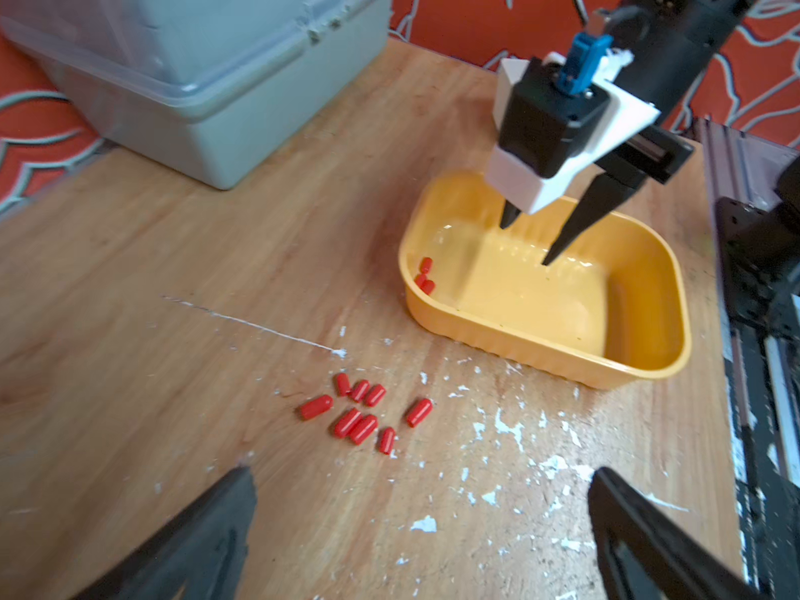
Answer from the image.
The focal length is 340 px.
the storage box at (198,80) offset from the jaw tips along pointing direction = 27.1 cm
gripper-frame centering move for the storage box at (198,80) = left: 18.6 cm, up: 10.9 cm
